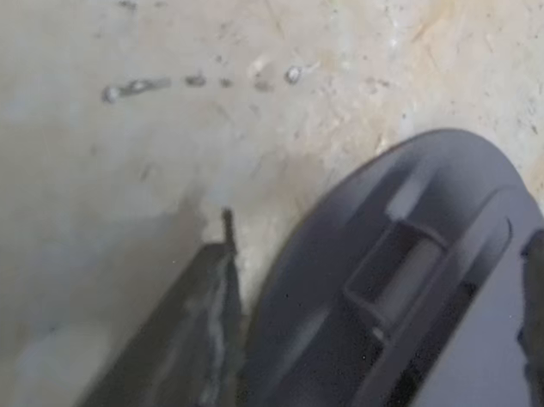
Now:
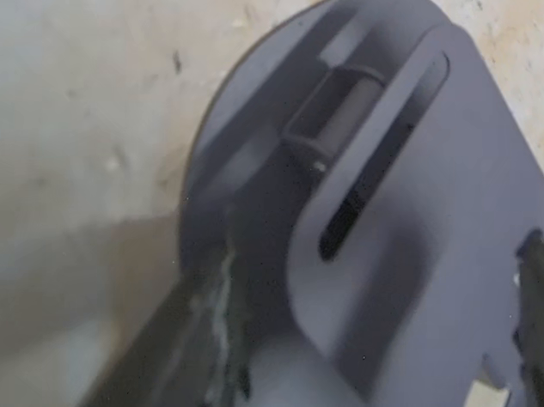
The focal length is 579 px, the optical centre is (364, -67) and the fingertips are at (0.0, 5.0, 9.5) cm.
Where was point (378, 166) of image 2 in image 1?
[438, 336]
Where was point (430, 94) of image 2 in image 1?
[495, 255]
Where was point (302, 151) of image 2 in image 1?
[362, 313]
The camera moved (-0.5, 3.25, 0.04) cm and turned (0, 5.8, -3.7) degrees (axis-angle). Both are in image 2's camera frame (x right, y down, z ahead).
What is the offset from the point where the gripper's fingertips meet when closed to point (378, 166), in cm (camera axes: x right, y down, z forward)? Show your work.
Same point in image 1: (438, 336)
Lens distortion: small
Corrected for the turn = (438, 336) rotated by (0, -5.8, 3.7) degrees = (353, 336)
Shift in y = 336 − 166 = 170 px
Pixels from centre = 336 − (-67) = 403 px
Depth = (focal length × move down − pixels from centre × move ahead) / shift = (579 × 3.25 − 403 × 0.04) / 170 = (1881.75 − 16.12) / 170 = 1865.63 / 170 = 11.0 cm
Right of the camera ≈ 0.3 cm
Down from the camera ≈ 4.1 cm
Offset = (right, down, depth) − fingertips = (0.3, 4.1, 11.0) − (0.0, 5.0, 9.5) = (0.3, -0.9, 1.5) cm
If I closed now, would that point be between the fingertips? no
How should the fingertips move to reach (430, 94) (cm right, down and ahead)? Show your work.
Same point in image 1: (495, 255)
Lens distortion: small
Corrected for the turn = (495, 255) rotated by (0, -5.8, 3.7) degrees = (414, 256)
Shift in y = 256 − 94 = 162 px
Pixels from centre = 256 − (-67) = 323 px
Depth = (focal length × move down − pixels from centre × move ahead) / shift = (579 × 3.25 − 323 × 0.04) / 162 = (1881.75 − 12.92) / 162 = 1868.83 / 162 = 11.5 cm
Right of the camera ≈ 1.3 cm
Down from the camera ≈ 3.0 cm
Offset = (right, down, depth) − fingertips = (1.3, 3.0, 11.5) − (0.0, 5.0, 9.5) = (1.3, -2.0, 2.0) cm
If I closed now, would that point be between the fingertips? no
